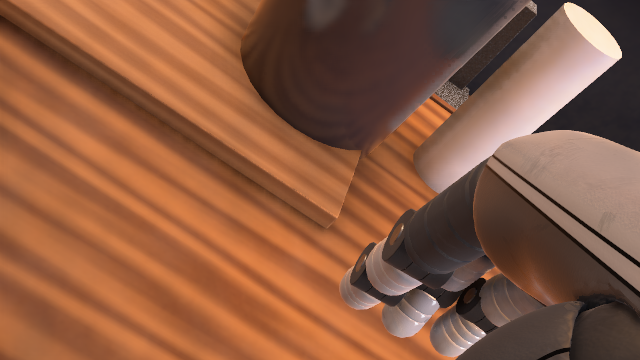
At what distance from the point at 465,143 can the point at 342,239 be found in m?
0.17

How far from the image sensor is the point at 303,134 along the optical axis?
0.57 m

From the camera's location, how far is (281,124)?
0.56 m

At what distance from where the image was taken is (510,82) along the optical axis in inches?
22.84

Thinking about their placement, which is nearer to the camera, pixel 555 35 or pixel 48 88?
pixel 48 88

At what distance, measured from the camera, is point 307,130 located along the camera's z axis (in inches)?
22.36

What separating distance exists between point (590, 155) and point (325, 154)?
1.453 feet

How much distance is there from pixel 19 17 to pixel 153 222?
19.9 centimetres

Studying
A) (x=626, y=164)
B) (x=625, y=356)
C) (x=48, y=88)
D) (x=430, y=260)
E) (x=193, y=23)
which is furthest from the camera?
(x=193, y=23)

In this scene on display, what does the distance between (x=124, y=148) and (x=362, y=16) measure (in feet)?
0.70

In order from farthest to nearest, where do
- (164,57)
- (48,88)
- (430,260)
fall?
(164,57) → (48,88) → (430,260)

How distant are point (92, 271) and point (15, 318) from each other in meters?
0.06

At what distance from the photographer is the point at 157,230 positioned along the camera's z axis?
45.2 cm

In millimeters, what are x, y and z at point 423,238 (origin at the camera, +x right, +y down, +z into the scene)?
(35, 20, 206)

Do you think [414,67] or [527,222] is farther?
[414,67]

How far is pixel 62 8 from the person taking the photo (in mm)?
503

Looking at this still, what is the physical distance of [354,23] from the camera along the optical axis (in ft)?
1.59

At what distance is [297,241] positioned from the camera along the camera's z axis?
20.44 inches

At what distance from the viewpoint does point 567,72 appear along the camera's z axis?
1.794ft

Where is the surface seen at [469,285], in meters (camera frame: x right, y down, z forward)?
(0.068, 0.048, 0.278)

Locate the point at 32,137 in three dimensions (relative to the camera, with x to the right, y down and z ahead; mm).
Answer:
(-207, -31, 443)

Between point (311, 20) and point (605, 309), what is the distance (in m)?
0.43

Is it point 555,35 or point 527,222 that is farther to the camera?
point 555,35
